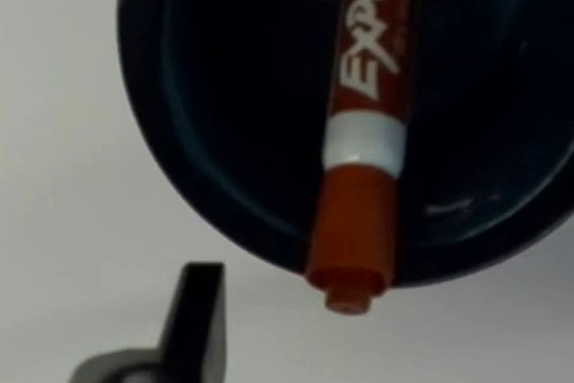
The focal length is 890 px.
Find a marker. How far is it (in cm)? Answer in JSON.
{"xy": [367, 97], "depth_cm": 18.5}
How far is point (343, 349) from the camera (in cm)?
30.8
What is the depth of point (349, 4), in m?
0.20
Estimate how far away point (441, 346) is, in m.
0.30
